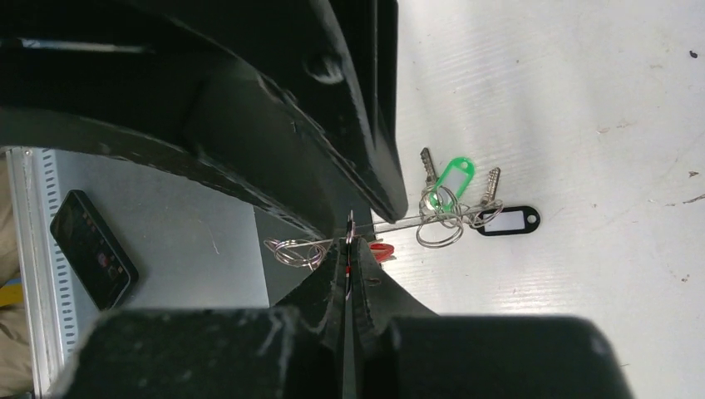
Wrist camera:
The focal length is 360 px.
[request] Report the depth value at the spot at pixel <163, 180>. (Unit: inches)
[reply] 17.0
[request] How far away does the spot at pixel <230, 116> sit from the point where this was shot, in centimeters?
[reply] 10.8
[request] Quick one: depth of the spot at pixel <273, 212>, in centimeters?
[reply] 12.6
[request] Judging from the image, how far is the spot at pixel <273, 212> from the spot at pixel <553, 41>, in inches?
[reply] 10.4
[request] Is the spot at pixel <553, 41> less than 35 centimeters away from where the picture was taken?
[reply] yes
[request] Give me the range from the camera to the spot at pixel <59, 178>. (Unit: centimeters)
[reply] 51.1
